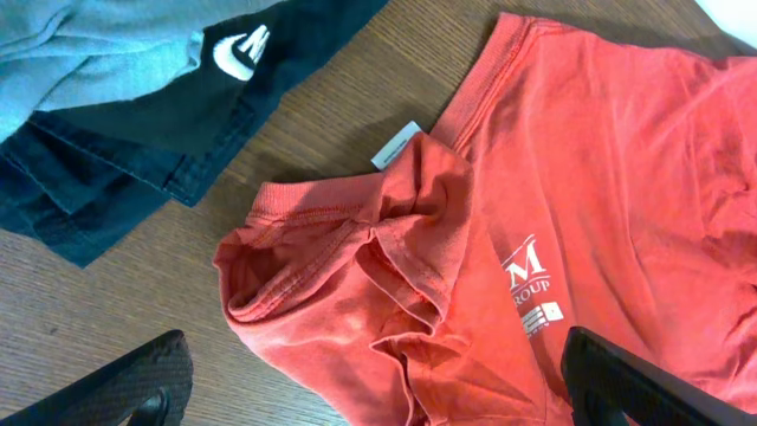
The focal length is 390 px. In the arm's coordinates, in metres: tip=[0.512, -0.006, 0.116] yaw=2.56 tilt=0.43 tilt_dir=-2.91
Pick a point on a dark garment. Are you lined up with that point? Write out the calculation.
Dark garment: pixel (88, 181)
Going straight down, the gripper lands at: (316, 254)
Error right in the image ≈ -0.093 m
Error up in the image ≈ 0.036 m
Image right, in the arm's axes = (cos(yaw), sin(yaw)) = (cos(2.56), sin(2.56)) = (-0.836, 0.549)
Image up, in the arm's axes = (-sin(yaw), cos(yaw)) = (-0.549, -0.836)
Move = error right × image right + error up × image up = -0.093 × (-0.836, 0.549) + 0.036 × (-0.549, -0.836) = (0.058, -0.081) m
Target = tip + move = (0.512, -0.006) + (0.058, -0.081) = (0.570, -0.087) m
Distance to move = √(0.058² + (-0.081)²) = 0.100 m
Lined up (within 0.02 m)? 0.100 ≥ 0.02, so no
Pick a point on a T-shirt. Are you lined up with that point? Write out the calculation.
T-shirt: pixel (552, 218)
Going straight down, the gripper lands at: (316, 254)
Error right in the image ≈ 0.159 m
Error up in the image ≈ 0.008 m
Image right, in the arm's axes = (cos(yaw), sin(yaw)) = (cos(2.56), sin(2.56)) = (-0.836, 0.549)
Image up, in the arm's axes = (-sin(yaw), cos(yaw)) = (-0.549, -0.836)
Move = error right × image right + error up × image up = 0.159 × (-0.836, 0.549) + 0.008 × (-0.549, -0.836) = (-0.137, 0.081) m
Target = tip + move = (0.512, -0.006) + (-0.137, 0.081) = (0.375, 0.075) m
Distance to move = √((-0.137)² + 0.081²) = 0.159 m
Lined up (within 0.02 m)? 0.159 ≥ 0.02, so no
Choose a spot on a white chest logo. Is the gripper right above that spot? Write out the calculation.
White chest logo: pixel (251, 47)
Going straight down, the gripper lands at: (316, 254)
Error right in the image ≈ -0.027 m
Error up in the image ≈ 0.089 m
Image right, in the arm's axes = (cos(yaw), sin(yaw)) = (cos(2.56), sin(2.56)) = (-0.836, 0.549)
Image up, in the arm's axes = (-sin(yaw), cos(yaw)) = (-0.549, -0.836)
Move = error right × image right + error up × image up = -0.027 × (-0.836, 0.549) + 0.089 × (-0.549, -0.836) = (-0.026, -0.089) m
Target = tip + move = (0.512, -0.006) + (-0.026, -0.089) = (0.486, -0.095) m
Distance to move = √((-0.026)² + (-0.089)²) = 0.093 m
Lined up (within 0.02 m)? 0.093 ≥ 0.02, so no
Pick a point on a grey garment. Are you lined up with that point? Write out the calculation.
Grey garment: pixel (92, 52)
Going straight down, the gripper lands at: (316, 254)
Error right in the image ≈ -0.072 m
Error up in the image ≈ 0.077 m
Image right, in the arm's axes = (cos(yaw), sin(yaw)) = (cos(2.56), sin(2.56)) = (-0.836, 0.549)
Image up, in the arm's axes = (-sin(yaw), cos(yaw)) = (-0.549, -0.836)
Move = error right × image right + error up × image up = -0.072 × (-0.836, 0.549) + 0.077 × (-0.549, -0.836) = (0.018, -0.104) m
Target = tip + move = (0.512, -0.006) + (0.018, -0.104) = (0.530, -0.110) m
Distance to move = √(0.018² + (-0.104)²) = 0.106 m
Lined up (within 0.02 m)? 0.106 ≥ 0.02, so no
